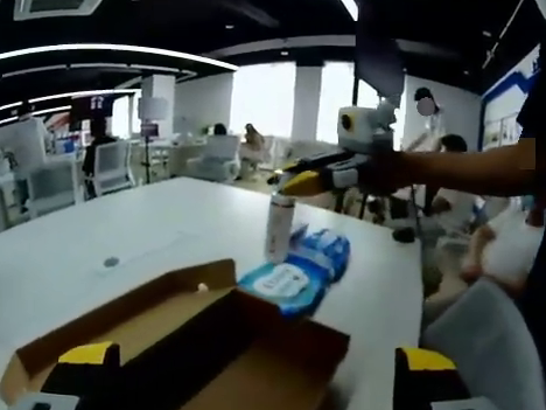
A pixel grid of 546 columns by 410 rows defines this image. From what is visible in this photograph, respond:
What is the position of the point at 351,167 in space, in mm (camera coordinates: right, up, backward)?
(97, 48, -294)

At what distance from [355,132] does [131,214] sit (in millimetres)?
727

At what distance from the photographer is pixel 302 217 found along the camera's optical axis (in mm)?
819

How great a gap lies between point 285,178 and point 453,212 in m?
1.724

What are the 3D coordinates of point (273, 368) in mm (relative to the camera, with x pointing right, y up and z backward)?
(3, -208, -268)

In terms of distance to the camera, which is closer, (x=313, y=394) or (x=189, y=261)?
(x=313, y=394)

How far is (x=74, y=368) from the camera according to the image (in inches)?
1.98

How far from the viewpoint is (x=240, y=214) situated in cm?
80.0

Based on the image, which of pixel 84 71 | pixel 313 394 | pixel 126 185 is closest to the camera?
pixel 313 394

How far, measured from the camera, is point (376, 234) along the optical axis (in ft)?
2.435

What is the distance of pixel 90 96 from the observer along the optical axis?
7.254 ft

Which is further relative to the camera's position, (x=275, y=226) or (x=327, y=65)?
(x=327, y=65)

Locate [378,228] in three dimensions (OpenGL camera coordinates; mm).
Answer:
(363, -72, -794)

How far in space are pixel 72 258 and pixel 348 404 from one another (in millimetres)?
630

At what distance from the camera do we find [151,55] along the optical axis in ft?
13.158

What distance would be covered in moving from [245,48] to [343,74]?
1.801m

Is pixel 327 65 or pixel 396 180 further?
pixel 327 65

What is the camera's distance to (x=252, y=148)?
14.133 ft

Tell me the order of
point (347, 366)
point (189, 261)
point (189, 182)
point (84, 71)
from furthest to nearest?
point (84, 71) > point (189, 182) > point (189, 261) > point (347, 366)

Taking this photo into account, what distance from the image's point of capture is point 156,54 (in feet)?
13.310

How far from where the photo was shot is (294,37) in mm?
3391

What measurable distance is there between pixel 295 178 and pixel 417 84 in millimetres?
4252

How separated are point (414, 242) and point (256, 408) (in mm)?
712
